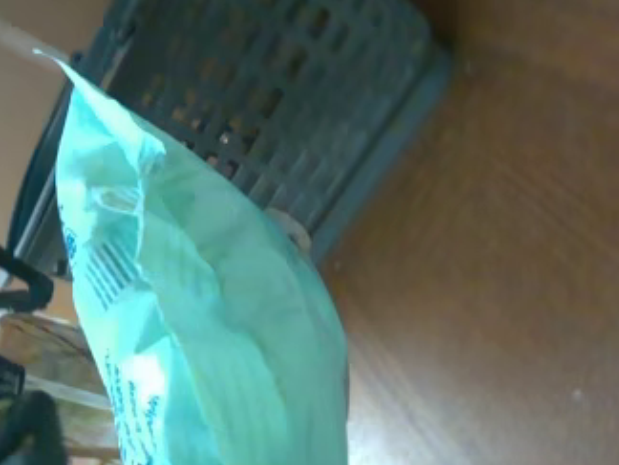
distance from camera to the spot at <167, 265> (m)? 0.08 m.
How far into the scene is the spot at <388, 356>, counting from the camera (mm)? 509 mm.
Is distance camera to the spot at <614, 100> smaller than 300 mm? No.
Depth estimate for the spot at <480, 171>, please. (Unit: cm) 51 cm.
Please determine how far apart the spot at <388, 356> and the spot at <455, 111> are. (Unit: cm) 22 cm.
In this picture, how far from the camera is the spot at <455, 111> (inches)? 22 in.
